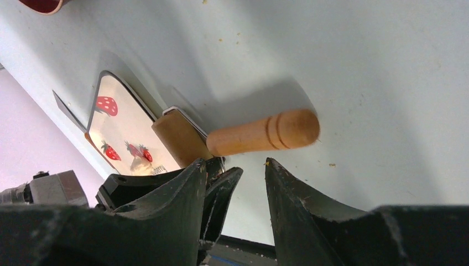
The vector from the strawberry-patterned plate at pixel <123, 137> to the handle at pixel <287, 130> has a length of 0.383 m.
